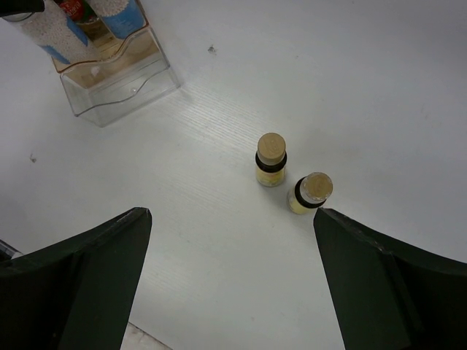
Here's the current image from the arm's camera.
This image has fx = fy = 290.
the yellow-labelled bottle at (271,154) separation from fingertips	14.5 cm.
